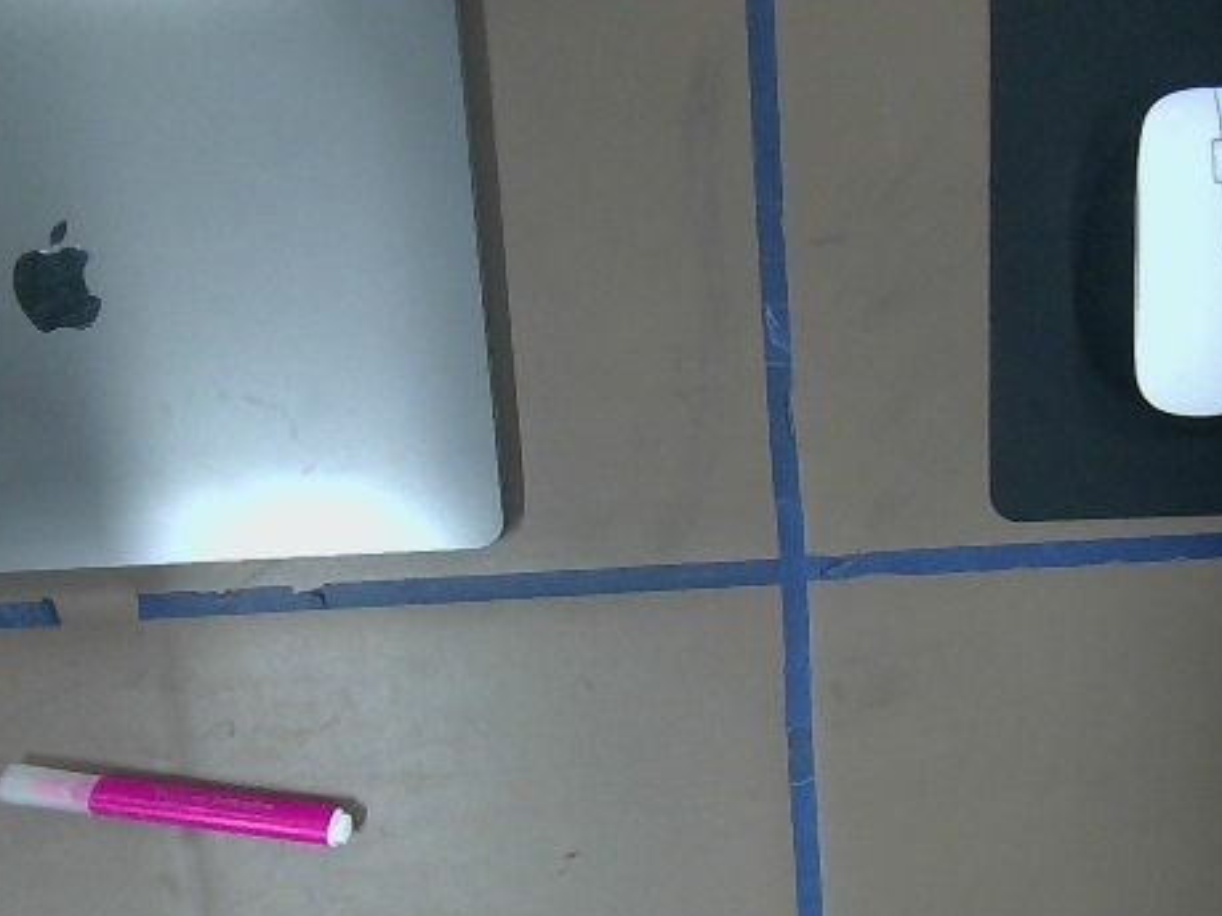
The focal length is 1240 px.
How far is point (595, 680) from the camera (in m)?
0.471
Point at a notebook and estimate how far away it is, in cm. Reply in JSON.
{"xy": [206, 288], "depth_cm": 43.6}
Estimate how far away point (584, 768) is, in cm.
47.8
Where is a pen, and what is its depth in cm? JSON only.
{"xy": [179, 805], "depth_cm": 46.7}
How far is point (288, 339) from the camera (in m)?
0.440
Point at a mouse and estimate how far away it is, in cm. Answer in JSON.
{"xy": [1215, 251], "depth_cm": 42.2}
